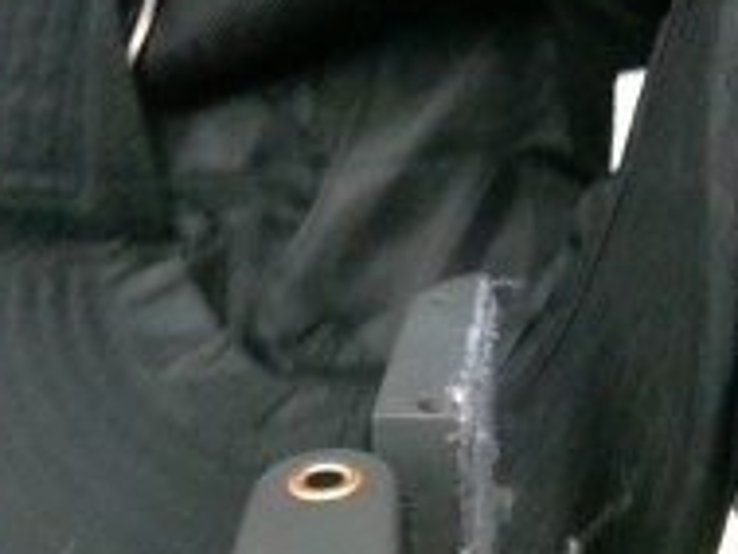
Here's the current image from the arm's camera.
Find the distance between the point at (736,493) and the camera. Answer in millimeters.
Maybe 90 millimeters.
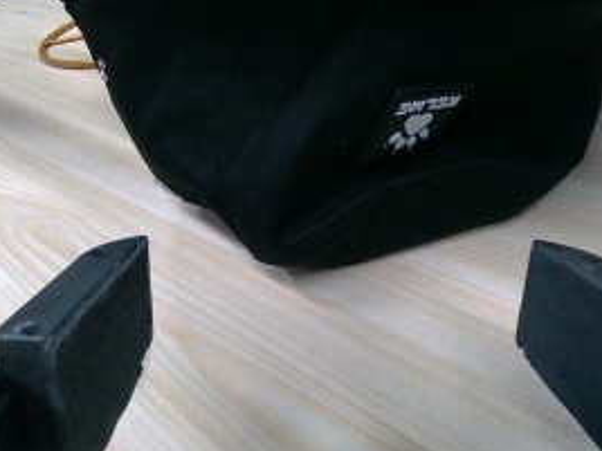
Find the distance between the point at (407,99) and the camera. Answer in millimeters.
Maybe 146 millimeters.
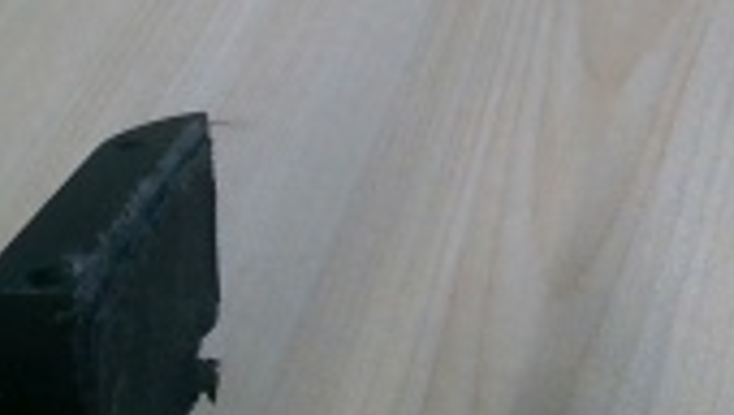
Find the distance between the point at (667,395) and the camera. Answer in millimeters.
Maybe 146 millimeters.
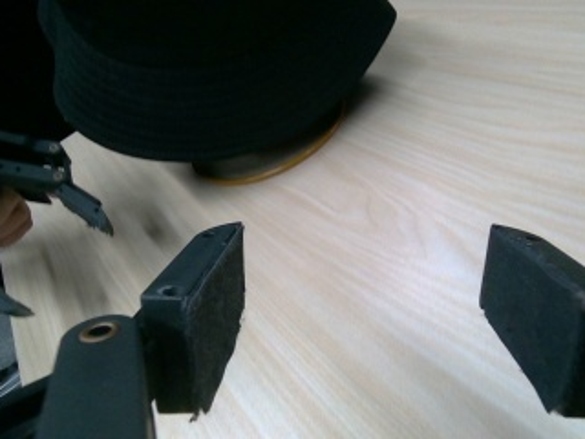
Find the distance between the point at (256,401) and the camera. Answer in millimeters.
Maybe 211 millimeters.
